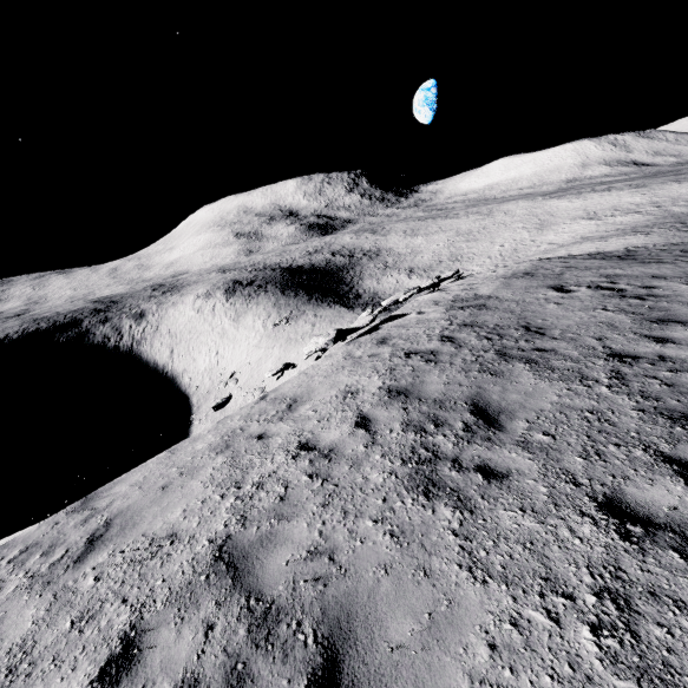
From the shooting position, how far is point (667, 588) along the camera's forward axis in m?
2.93

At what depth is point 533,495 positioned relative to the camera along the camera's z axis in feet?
13.4

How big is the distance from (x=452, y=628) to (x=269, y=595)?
1690mm

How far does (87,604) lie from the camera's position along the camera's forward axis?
157 inches

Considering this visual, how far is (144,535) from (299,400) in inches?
159

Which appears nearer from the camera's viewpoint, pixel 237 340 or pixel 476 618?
pixel 476 618

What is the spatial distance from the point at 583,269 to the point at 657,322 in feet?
22.3

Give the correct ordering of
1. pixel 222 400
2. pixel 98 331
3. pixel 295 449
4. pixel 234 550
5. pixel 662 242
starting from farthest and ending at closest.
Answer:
pixel 98 331
pixel 662 242
pixel 222 400
pixel 295 449
pixel 234 550

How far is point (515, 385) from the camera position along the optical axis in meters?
6.52

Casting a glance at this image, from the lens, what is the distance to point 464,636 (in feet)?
9.49

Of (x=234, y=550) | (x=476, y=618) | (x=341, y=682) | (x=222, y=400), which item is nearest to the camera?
(x=341, y=682)

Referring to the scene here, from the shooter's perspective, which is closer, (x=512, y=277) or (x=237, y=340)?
(x=512, y=277)

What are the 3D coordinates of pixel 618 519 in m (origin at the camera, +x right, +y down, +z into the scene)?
(2.63, 1.69, 3.60)

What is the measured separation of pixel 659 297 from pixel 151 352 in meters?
76.5

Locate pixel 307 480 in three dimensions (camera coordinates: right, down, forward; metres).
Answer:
(-0.50, 1.88, 5.13)

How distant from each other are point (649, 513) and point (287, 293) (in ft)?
245

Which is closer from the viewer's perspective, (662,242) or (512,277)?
(512,277)

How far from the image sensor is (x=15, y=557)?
5.25m

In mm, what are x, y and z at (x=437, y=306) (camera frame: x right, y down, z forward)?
(3415, -1367, 13890)

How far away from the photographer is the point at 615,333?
778 centimetres

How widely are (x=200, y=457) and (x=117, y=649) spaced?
3673mm

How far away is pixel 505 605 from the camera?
3.05 metres

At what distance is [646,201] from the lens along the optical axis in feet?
235
